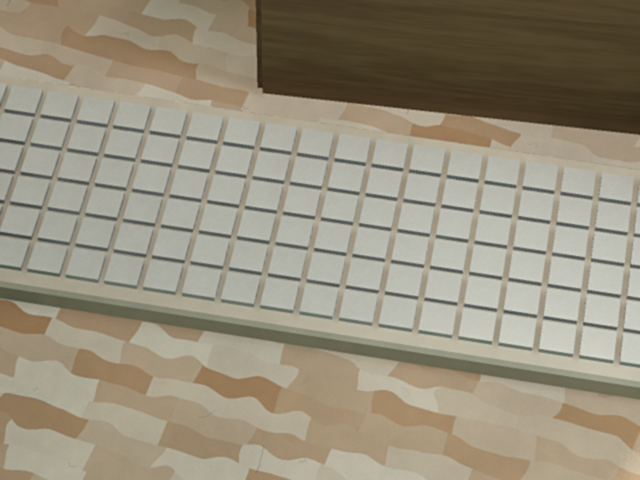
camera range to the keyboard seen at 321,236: 38 inches
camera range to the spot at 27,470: 36 inches
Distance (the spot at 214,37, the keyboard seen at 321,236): 6 inches
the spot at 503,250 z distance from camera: 38 inches
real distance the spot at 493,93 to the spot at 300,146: 4 inches
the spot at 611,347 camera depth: 37 inches
